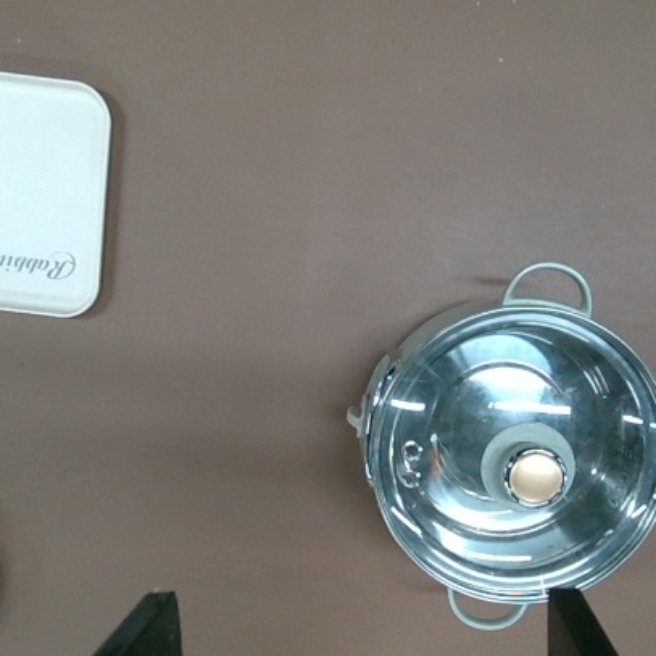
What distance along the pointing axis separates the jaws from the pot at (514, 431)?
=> 30.5 cm
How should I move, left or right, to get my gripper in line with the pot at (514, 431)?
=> right
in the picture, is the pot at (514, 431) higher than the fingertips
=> yes
